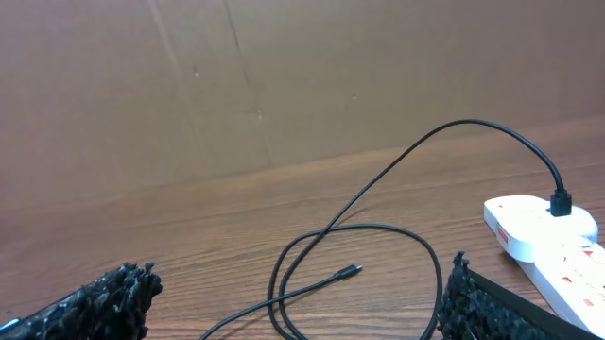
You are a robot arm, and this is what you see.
**Question:** Does the TCP fall short of the black connector at (x=561, y=196) after 9.4 cm along its heading?
Options: Yes | No
**Answer:** Yes

**Question:** left or right of the gripper, the black connector at (x=561, y=196)?
Options: right | left
**Answer:** right

